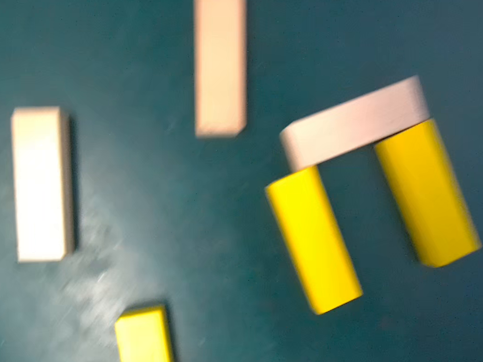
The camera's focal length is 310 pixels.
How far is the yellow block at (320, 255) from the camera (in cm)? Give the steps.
True size ≈ 9.0 cm
Edges: (289, 175), (340, 305)
Apparent size = √((340 − 289)² + (305 − 175)²) = 140 px
Depth = focal length × true size / apparent size = 310 × 9.0 / 140 = 19.9 cm
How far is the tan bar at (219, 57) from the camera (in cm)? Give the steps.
True size ≈ 3.5 cm
Edges: (194, 57), (246, 57)
Apparent size = 246 − 194 = 52 px
Depth = focal length × true size / apparent size = 310 × 3.5 / 52 = 20.9 cm
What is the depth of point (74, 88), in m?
0.217
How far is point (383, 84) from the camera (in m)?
0.228
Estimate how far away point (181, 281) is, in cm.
22.4
